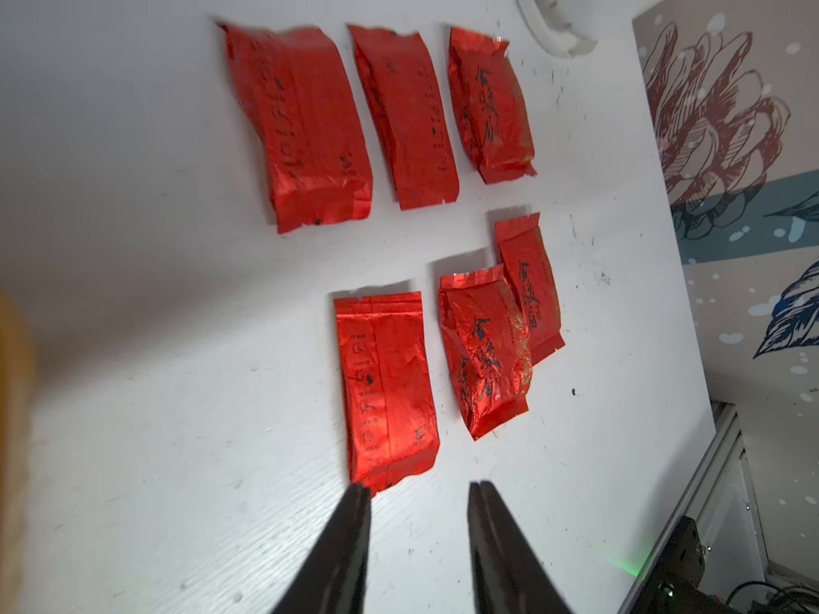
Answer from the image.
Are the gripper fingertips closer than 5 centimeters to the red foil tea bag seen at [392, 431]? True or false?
false
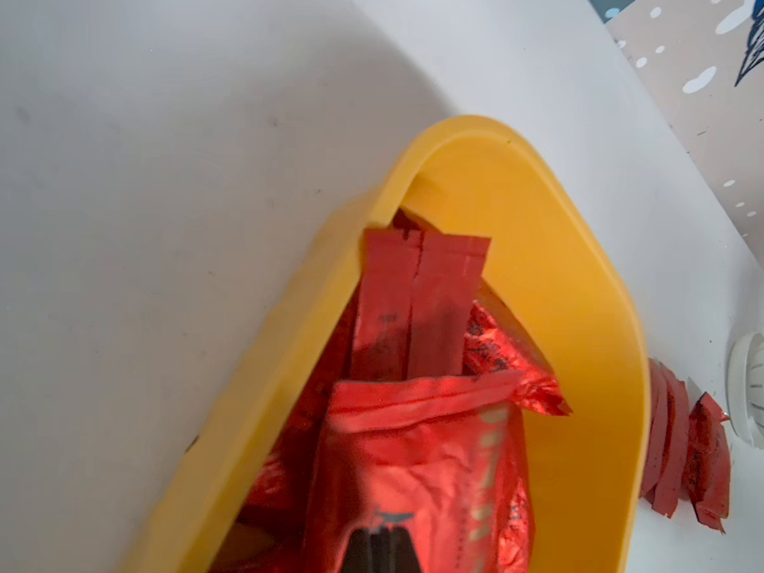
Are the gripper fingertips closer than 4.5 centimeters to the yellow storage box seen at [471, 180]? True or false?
false
